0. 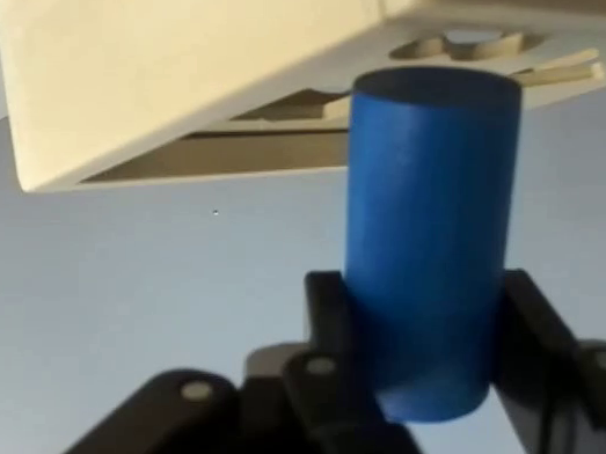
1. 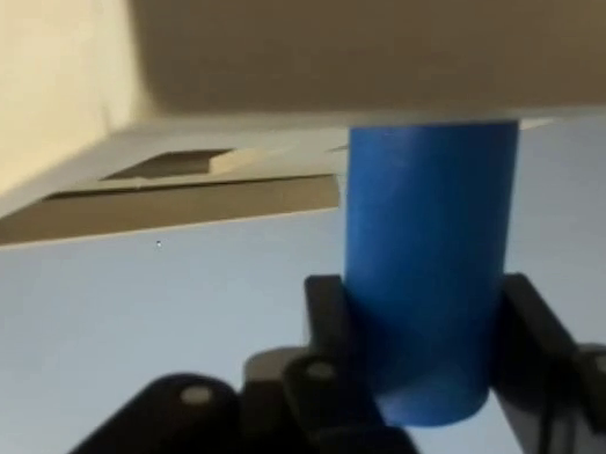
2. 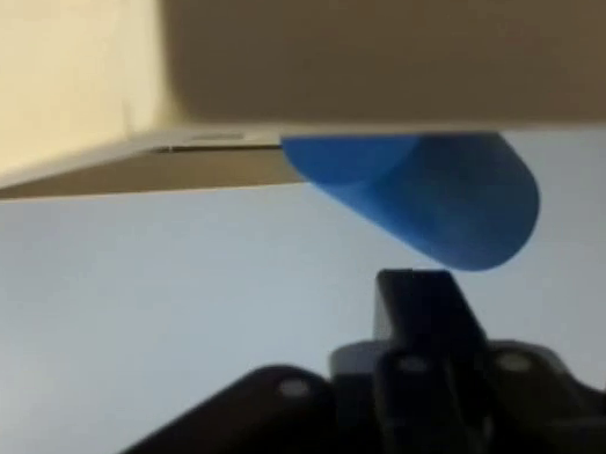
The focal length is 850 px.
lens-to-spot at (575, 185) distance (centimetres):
36.9
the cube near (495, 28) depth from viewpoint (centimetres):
10.5
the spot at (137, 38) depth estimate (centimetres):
8.1
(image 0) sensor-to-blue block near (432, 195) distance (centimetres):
14.0
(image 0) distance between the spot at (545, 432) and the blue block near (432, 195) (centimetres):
4.3
